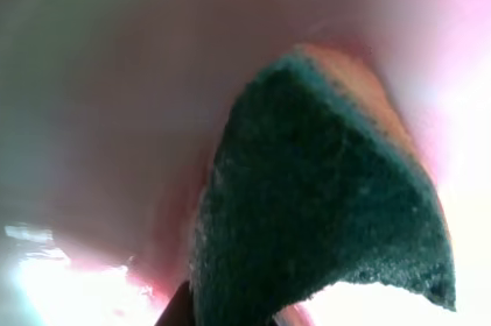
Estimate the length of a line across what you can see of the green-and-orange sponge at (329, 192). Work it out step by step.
Actual size ≈ 5.7 cm
Opposite edges: (195, 235), (420, 164)
Size in pixels = √((420 − 195)² + (235 − 164)²) = 236 px
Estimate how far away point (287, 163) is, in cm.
7.9
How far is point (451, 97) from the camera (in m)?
0.085
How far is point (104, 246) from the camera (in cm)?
9.5
